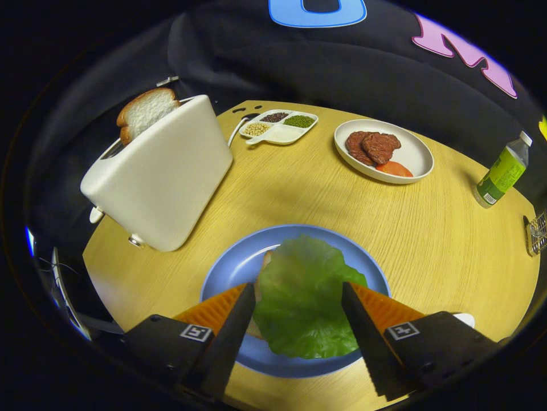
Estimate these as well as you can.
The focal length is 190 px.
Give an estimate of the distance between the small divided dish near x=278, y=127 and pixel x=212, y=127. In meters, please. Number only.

0.185

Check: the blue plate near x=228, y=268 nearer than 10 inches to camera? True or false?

true

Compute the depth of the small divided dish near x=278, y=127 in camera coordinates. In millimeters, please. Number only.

384

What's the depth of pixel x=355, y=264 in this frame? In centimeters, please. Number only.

18.4

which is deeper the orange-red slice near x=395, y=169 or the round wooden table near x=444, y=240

orange-red slice

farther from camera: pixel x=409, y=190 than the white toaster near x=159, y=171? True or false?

true

